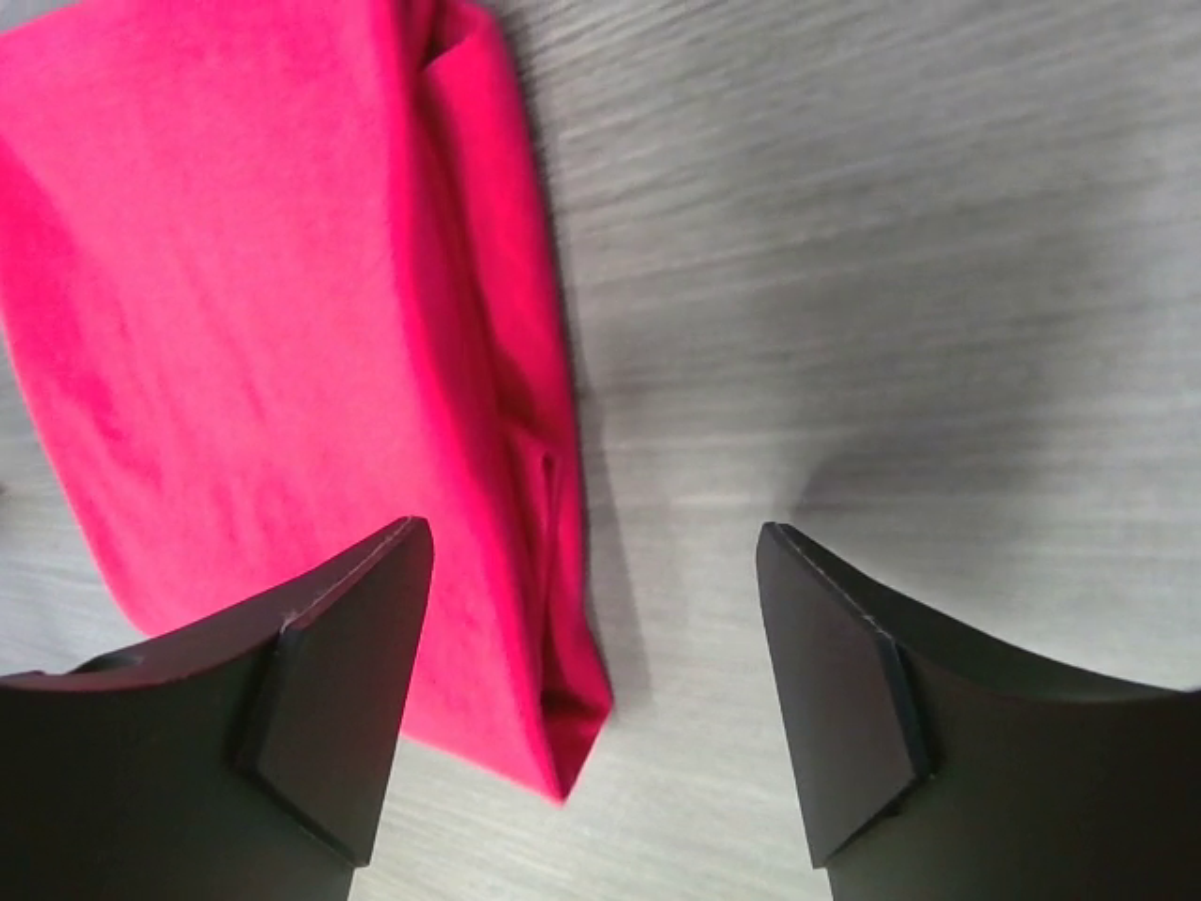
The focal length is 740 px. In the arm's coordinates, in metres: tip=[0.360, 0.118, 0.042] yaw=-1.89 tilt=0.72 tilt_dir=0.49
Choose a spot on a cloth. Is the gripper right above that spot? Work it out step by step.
Cloth: at (282, 305)
Going straight down, the gripper lands at: (656, 487)
Offset right in the picture ~ -0.093 m
Offset up in the picture ~ 0.036 m
Picture right, in the arm's axes = (cos(yaw), sin(yaw)) = (cos(-1.89), sin(-1.89)) = (-0.314, -0.949)
Picture up, in the arm's axes = (-sin(yaw), cos(yaw)) = (0.949, -0.314)
Move = offset right * picture right + offset up * picture up = -0.093 * (-0.314, -0.949) + 0.036 * (0.949, -0.314) = (0.063, 0.077) m
Target = tip + move = (0.360, 0.118) + (0.063, 0.077) = (0.423, 0.195) m
Distance to move = sqrt(0.063**2 + 0.077**2) = 0.099 m
Lined up (within 0.02 m)? 0.099 >= 0.02, so no
